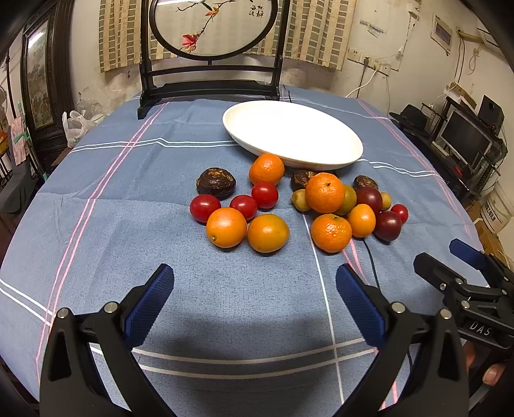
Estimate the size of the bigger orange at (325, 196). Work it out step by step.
Actual size ~ 4.2 cm
Edge pixels: (325, 172), (325, 213)
Apparent size = 213 - 172 = 41 px
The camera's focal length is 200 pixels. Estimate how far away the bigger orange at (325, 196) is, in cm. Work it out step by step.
Distance = focal length * actual size / apparent size = 200 * 4.2 / 41 = 20.5 cm
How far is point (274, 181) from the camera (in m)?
0.230
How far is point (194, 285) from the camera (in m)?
0.160
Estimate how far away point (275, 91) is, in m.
0.423
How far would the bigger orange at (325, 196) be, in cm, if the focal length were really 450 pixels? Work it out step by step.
Distance = focal length * actual size / apparent size = 450 * 4.2 / 41 = 46.1 cm
